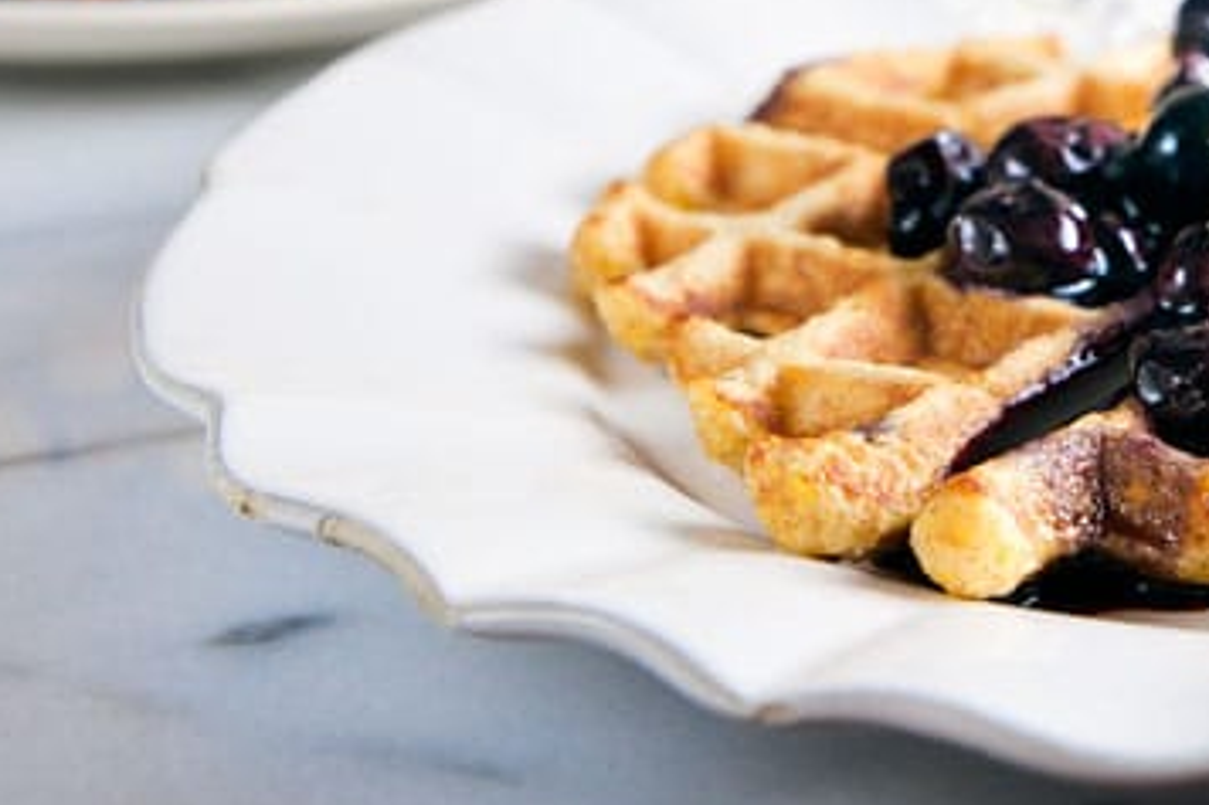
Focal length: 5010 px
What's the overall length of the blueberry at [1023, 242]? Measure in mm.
Around 18 millimeters.
